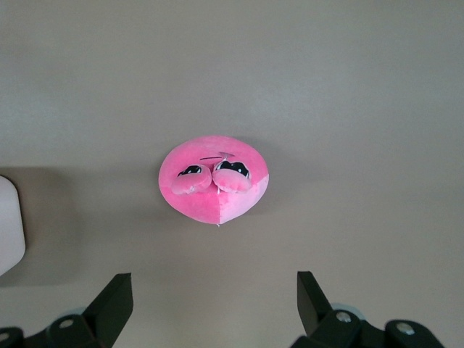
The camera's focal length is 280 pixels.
### Along the viewing direction, how far away is the bright pink toy?
About 39.4 centimetres.

### What does the bright pink toy measure across?
About 17.3 centimetres.

